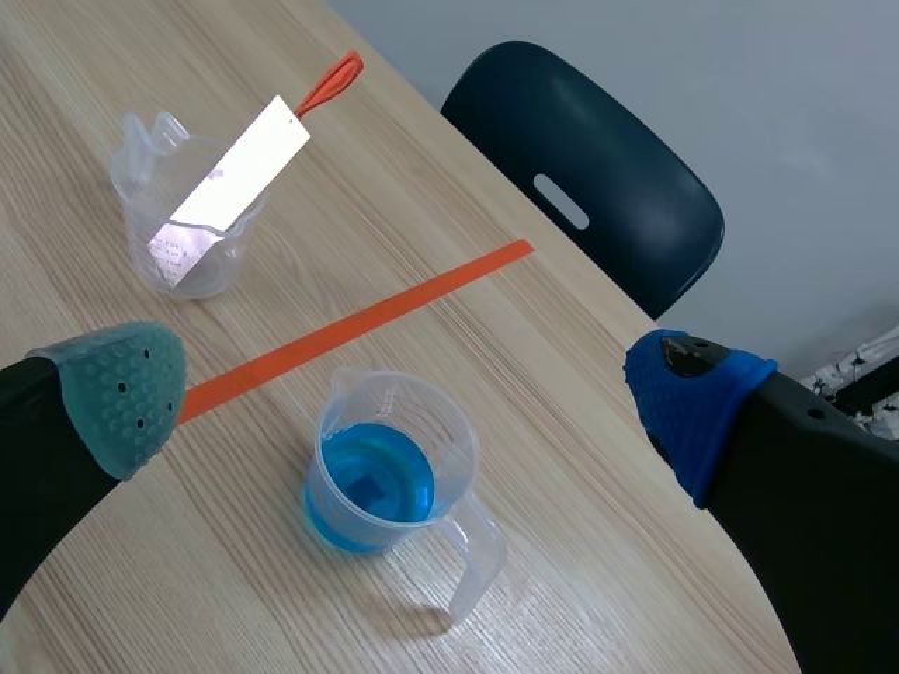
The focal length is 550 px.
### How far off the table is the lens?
roughly 14.0 inches

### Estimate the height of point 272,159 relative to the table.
roughly 4.6 inches

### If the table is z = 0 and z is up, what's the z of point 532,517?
roughly 0.0 inches

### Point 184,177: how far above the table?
roughly 2.3 inches

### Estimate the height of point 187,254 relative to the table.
roughly 2.4 inches

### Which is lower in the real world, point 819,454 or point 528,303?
point 528,303

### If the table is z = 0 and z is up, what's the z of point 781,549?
roughly 11.6 inches

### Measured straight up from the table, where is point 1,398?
roughly 10.7 inches

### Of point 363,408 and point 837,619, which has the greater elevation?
point 837,619

